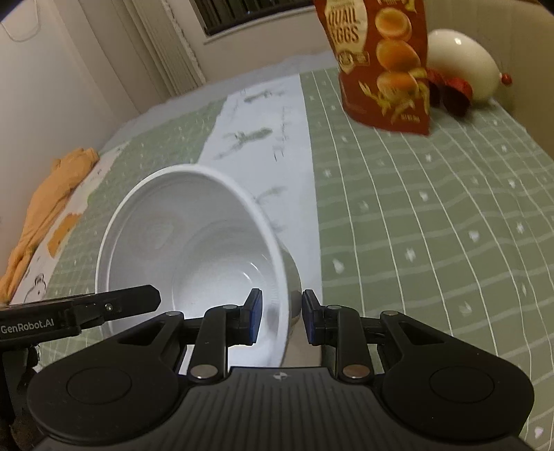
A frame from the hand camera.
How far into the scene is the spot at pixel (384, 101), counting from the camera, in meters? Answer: 0.457m.
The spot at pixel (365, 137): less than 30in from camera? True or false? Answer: True.
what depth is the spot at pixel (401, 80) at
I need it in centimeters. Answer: 40.3cm.
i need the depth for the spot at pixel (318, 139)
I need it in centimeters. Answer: 53.4cm.
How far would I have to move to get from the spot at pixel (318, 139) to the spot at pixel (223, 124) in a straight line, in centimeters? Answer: 36.6cm.
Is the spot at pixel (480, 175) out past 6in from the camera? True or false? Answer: True.
